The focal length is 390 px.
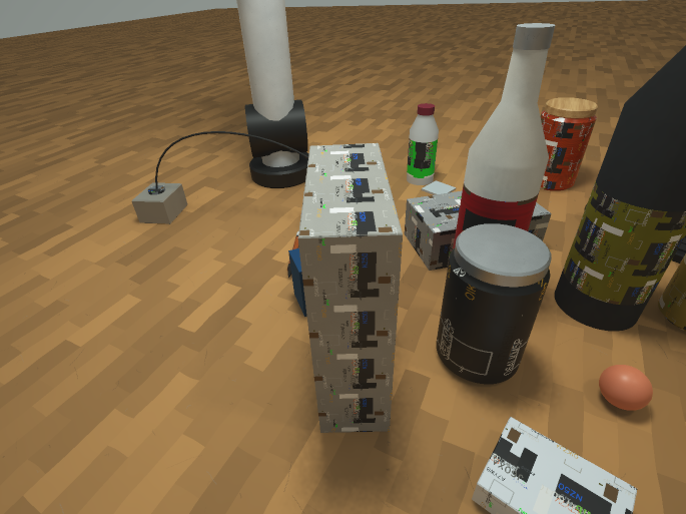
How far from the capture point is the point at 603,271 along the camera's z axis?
0.42m

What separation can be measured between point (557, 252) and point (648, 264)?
0.582ft

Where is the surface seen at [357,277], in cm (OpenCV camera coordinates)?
(0.9, 1.3, 25.4)

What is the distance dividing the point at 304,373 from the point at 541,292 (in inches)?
9.51

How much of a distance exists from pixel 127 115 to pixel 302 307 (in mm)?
1113

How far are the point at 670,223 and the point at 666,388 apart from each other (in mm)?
160

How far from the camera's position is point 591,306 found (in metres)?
0.45

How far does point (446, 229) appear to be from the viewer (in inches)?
20.24

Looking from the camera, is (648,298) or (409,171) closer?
(648,298)

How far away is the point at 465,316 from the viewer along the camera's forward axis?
0.36 m

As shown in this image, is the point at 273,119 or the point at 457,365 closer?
the point at 457,365

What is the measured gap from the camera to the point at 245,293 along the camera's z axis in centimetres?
52.2

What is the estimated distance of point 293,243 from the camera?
61.2cm

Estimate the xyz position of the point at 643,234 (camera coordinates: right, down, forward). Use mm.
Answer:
(285, -21, 380)

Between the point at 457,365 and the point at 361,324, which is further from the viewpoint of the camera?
the point at 457,365

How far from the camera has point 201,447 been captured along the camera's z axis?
356 mm

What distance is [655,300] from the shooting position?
0.49 m
